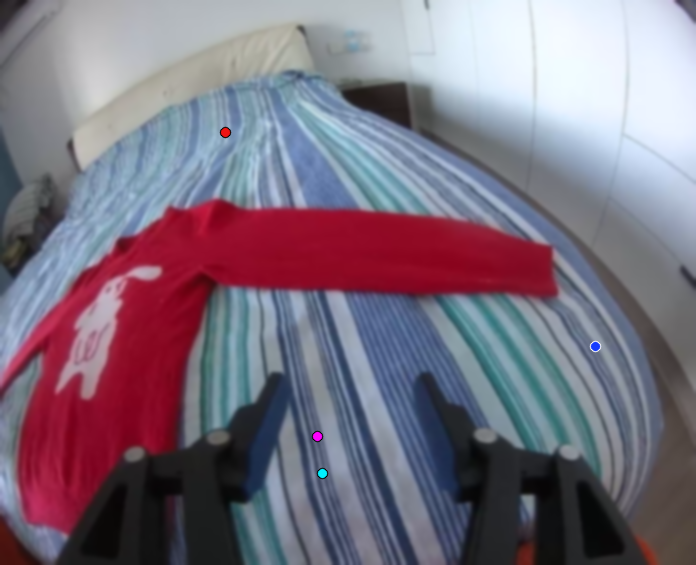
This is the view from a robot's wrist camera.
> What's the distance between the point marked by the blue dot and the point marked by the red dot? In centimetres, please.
Roughly 121.6 cm.
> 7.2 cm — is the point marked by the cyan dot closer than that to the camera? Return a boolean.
False
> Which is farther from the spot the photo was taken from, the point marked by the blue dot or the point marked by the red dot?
The point marked by the red dot.
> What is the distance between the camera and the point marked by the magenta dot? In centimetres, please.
Roughly 15.5 cm.
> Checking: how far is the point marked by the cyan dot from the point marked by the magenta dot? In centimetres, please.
Roughly 2.3 cm.
